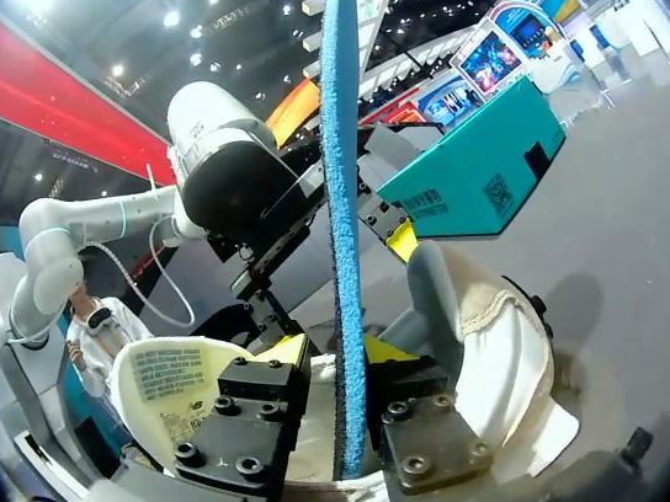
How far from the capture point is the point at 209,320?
7.885ft

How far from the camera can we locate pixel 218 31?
346.8 centimetres

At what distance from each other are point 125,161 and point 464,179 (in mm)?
6360

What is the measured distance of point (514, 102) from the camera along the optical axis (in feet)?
0.956

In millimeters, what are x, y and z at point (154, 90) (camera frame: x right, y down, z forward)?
(-3774, -3312, 3701)

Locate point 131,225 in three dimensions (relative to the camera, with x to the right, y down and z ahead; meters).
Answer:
(-0.477, -0.054, 0.475)

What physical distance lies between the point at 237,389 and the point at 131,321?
134.0cm

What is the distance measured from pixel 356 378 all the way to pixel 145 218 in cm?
66.2

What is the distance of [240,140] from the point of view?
0.137m

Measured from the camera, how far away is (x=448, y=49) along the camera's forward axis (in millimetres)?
5858

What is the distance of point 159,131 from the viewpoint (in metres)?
4.482

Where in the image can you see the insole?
(343, 203)

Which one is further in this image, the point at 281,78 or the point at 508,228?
the point at 281,78

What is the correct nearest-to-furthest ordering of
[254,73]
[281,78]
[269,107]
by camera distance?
[254,73] → [281,78] → [269,107]

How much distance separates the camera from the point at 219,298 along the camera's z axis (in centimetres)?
248.1

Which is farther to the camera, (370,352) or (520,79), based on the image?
(520,79)

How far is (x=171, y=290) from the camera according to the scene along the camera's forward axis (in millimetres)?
2429

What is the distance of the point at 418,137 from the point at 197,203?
3.003 meters
